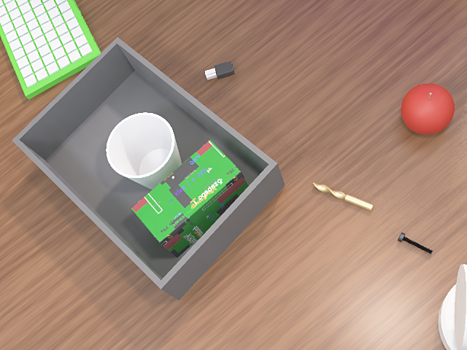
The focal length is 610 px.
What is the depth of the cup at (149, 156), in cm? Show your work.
Real size: about 9.2 cm
Opposite edges: (120, 122), (167, 176)
Size in pixels = sqrt((167 - 120)^2 + (176 - 122)^2) = 72 px
Depth = focal length * real size / size in pixels = 610 * 9.2 / 72 = 77.9 cm
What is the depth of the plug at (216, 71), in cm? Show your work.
Real size: about 4.1 cm
Opposite edges: (205, 75), (233, 67)
Size in pixels = sqrt((233 - 205)^2 + (75 - 67)^2) = 29 px
Depth = focal length * real size / size in pixels = 610 * 4.1 / 29 = 86.2 cm
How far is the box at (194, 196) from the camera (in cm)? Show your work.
Real size: about 12.7 cm
Opposite edges: (152, 234), (233, 163)
Size in pixels = sqrt((233 - 152)^2 + (234 - 163)^2) = 108 px
Depth = focal length * real size / size in pixels = 610 * 12.7 / 108 = 71.7 cm
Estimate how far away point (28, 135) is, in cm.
81.7
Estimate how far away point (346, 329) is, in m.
0.710
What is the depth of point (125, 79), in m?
0.896
